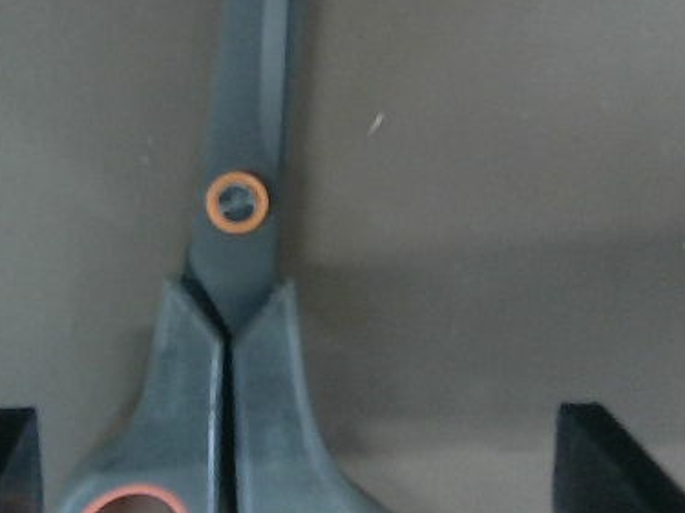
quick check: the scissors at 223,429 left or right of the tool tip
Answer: left
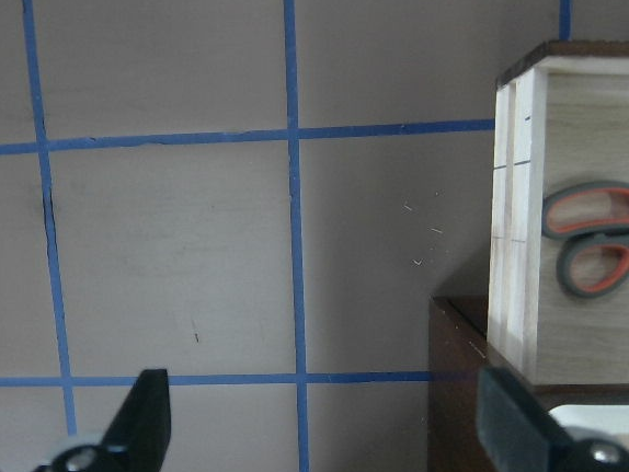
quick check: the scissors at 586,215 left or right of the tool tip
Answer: right
